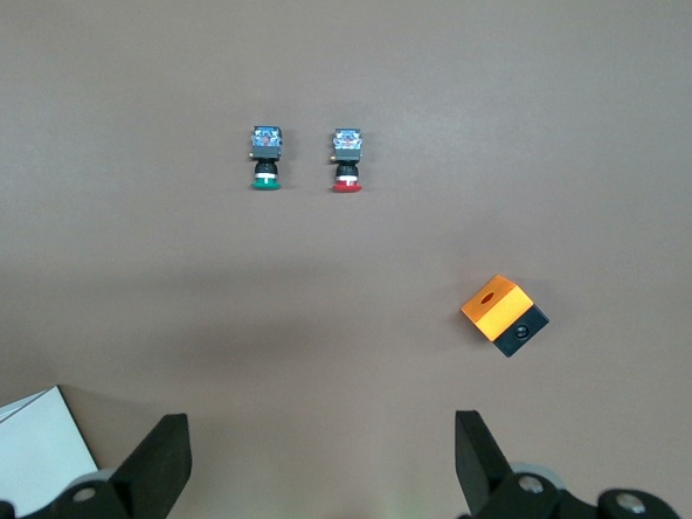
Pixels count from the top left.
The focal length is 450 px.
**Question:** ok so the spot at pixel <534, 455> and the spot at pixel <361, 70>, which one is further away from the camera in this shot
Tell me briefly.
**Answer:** The spot at pixel <534, 455> sits farther back.

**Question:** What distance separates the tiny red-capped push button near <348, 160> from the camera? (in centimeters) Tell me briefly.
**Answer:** Estimated at 59.1 cm.

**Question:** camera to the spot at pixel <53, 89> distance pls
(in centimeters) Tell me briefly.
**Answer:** 59.7 cm, roughly.

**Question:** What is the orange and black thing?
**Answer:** It's a small block-shaped object, orange on one part with a round hole, and black on the other.

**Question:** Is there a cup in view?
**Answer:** No, there's no cup.

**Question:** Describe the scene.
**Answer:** A plain grey-beige surface holds two small push-button components, one green-capped and one red-capped, lying side by side. An orange and black block sits to the right, and a white angular object is at the lower left. Two black gripper fingers reach in from the bottom edge.

